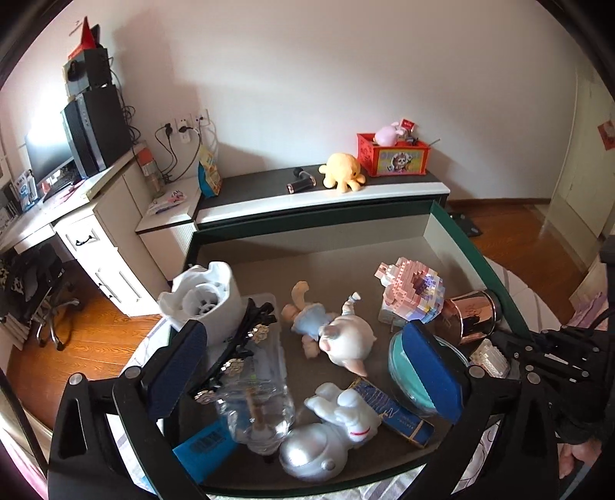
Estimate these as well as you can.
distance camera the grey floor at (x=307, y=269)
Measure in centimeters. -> ~25.4 centimeters
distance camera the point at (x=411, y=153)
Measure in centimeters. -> ~99.5 centimeters
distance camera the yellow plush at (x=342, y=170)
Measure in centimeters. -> ~94.1 centimeters
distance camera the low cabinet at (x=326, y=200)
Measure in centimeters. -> ~92.6 centimeters
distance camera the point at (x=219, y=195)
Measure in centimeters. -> ~103.0 centimeters
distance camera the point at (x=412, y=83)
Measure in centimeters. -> ~91.7 centimeters
